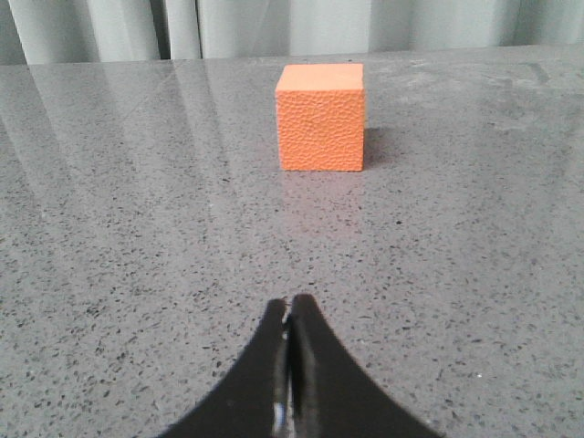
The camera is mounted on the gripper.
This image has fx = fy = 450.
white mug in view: No
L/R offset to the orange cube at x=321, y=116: Right 0.017 metres
